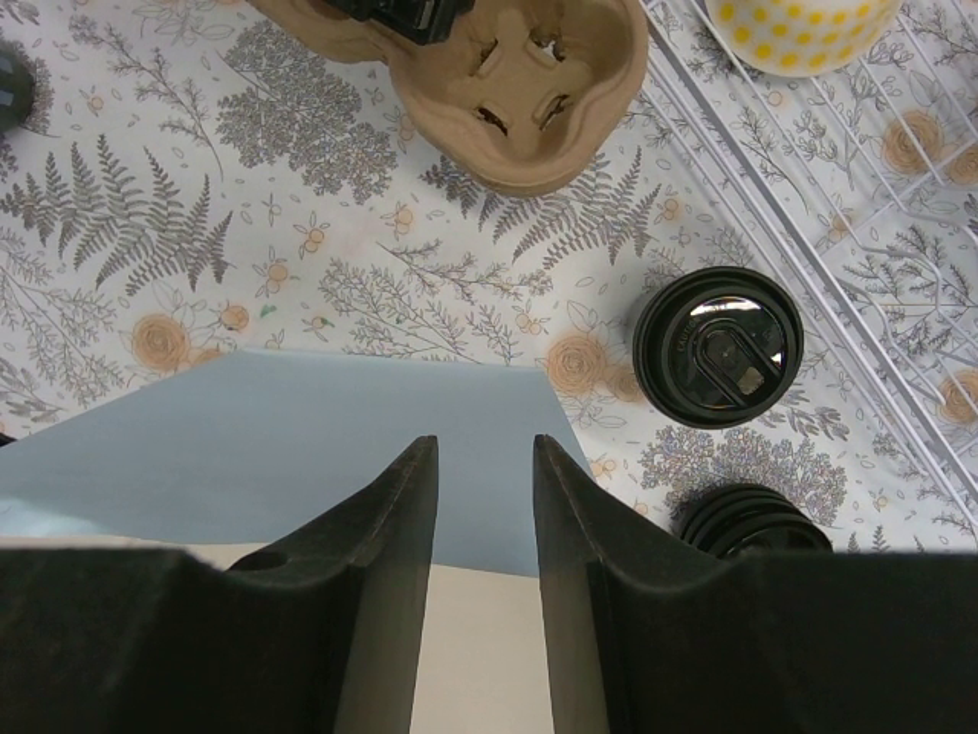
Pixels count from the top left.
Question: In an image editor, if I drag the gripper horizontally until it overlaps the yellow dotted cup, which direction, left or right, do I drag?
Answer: right

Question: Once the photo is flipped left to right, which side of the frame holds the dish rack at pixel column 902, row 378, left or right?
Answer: left

